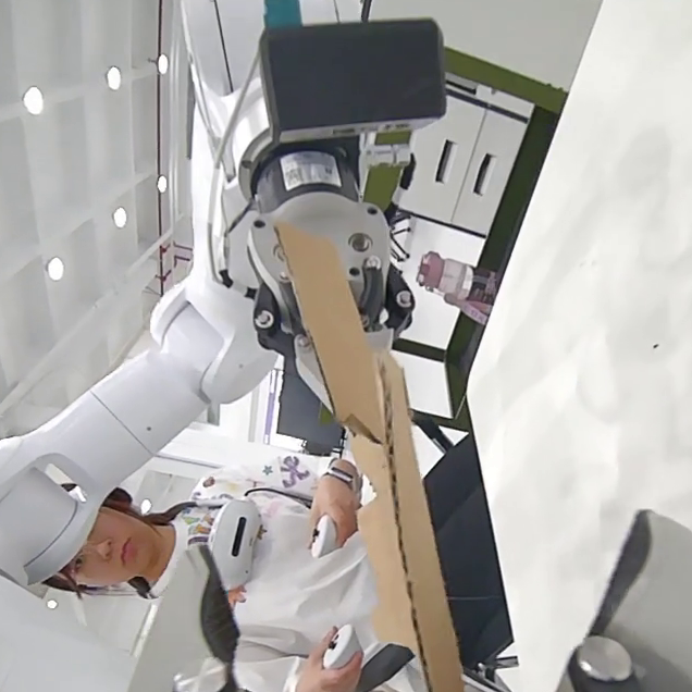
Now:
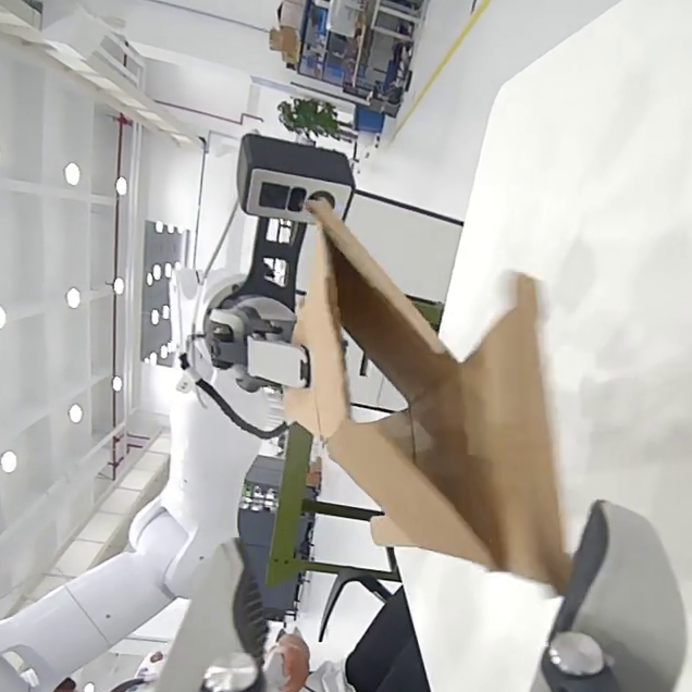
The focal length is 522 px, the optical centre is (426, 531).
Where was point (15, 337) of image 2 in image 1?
[55, 125]
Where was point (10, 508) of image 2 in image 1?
[61, 320]
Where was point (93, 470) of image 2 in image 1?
[140, 283]
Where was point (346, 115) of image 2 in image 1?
out of view
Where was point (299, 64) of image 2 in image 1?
out of view
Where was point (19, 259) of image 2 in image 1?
[54, 31]
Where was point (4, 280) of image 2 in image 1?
[41, 56]
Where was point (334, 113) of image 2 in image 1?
out of view
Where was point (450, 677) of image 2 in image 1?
[527, 545]
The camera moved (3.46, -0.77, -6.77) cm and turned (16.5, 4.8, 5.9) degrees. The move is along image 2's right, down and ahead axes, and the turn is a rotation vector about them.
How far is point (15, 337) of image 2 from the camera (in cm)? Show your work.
In image 1: (55, 125)
Lens distortion: too large to triangulate
Estimated depth: about 508.1 cm
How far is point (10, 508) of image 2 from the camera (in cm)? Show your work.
In image 1: (61, 320)
Lens distortion: too large to triangulate
Estimated depth: about 544.0 cm
